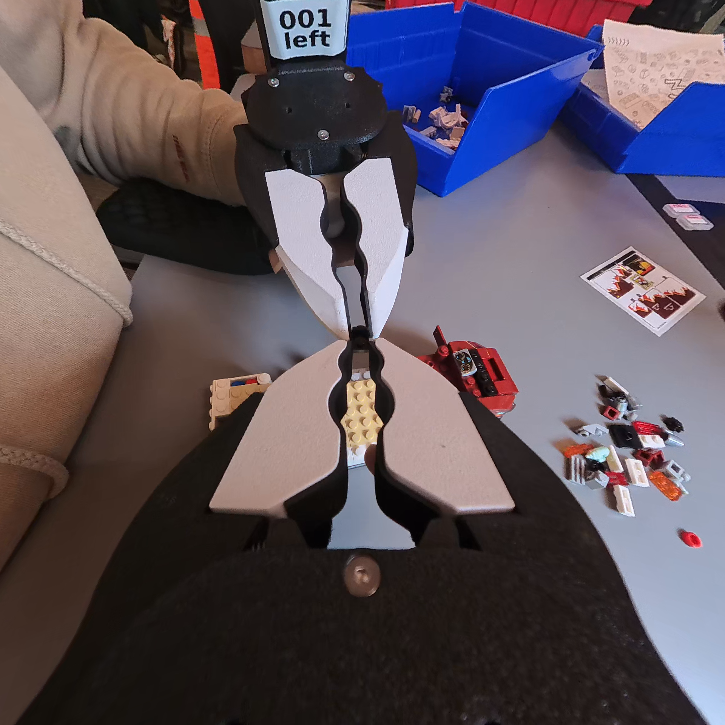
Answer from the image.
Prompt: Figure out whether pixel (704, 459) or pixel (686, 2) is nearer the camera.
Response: pixel (704, 459)

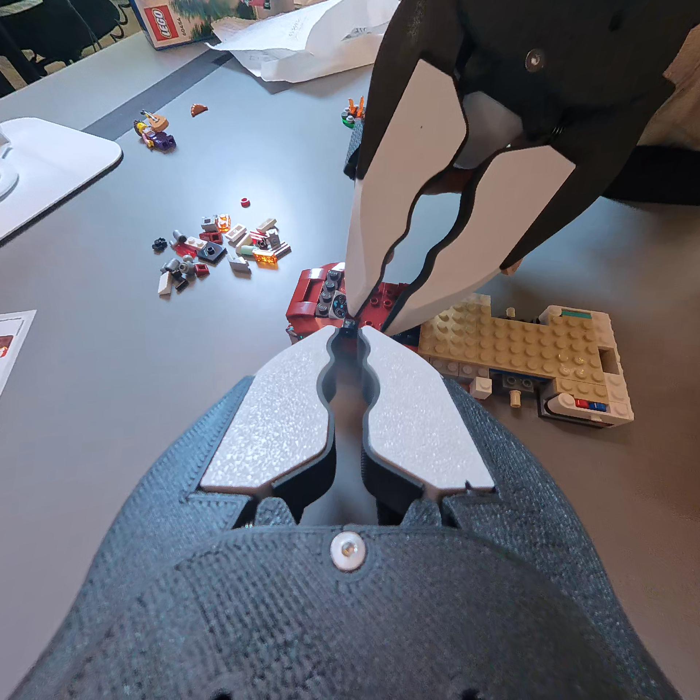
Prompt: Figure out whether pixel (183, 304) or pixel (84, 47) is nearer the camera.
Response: pixel (183, 304)

